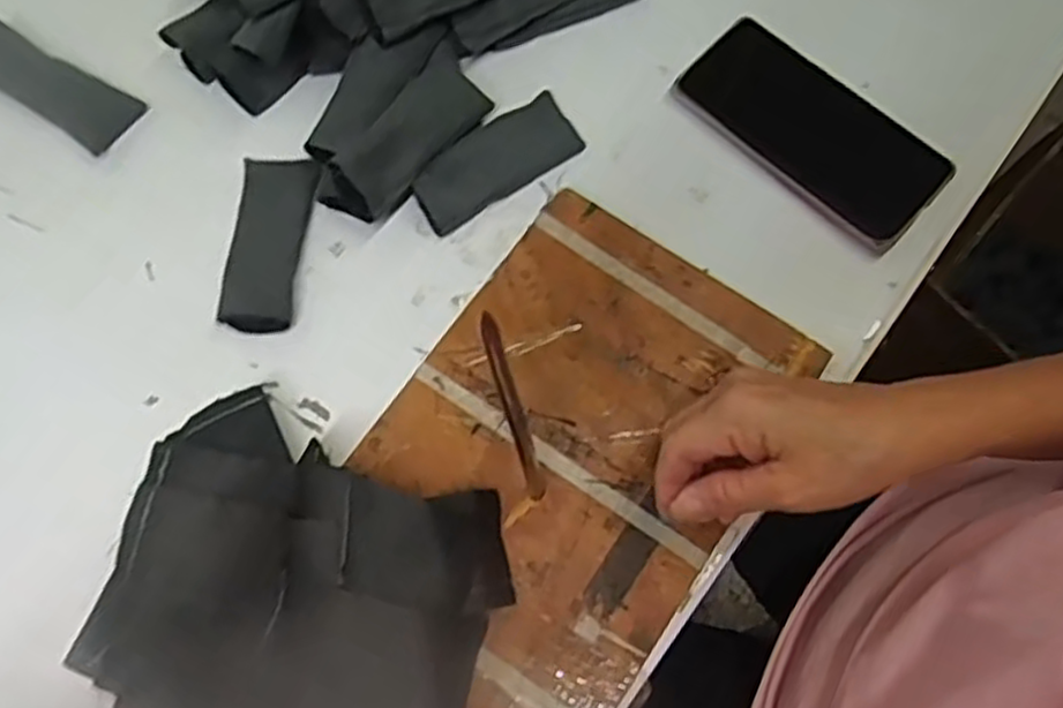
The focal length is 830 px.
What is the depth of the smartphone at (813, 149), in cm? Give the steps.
Opposite edges: (703, 54), (921, 212)
Real span across the view ≈ 16.1 cm
Span in pixels = √((921 - 703)² + (212 - 54)²) = 269 px
Depth = focal length · real span / span in pixels = 830 · 16.1 / 269 = 49.7 cm
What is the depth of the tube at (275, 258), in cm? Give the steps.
Opposite edges: (284, 160), (251, 333)
Real span across the view ≈ 9.7 cm
Span in pixels = √((284 - 251)² + (333 - 160)²) = 176 px
Depth = focal length · real span / span in pixels = 830 · 9.7 / 176 = 45.7 cm
